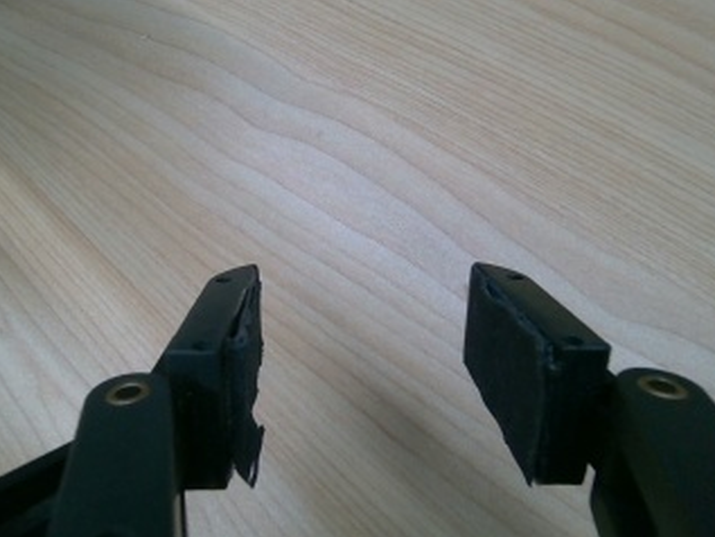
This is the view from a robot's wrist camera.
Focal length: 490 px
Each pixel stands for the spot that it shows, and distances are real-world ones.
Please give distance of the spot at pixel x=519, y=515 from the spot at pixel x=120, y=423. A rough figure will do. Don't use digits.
one hundred seven millimetres
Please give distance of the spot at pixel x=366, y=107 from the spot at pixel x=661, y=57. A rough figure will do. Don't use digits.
one hundred nine millimetres
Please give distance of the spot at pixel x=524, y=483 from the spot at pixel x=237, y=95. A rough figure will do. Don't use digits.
one hundred fifty-nine millimetres
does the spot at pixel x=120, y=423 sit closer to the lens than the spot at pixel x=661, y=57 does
yep
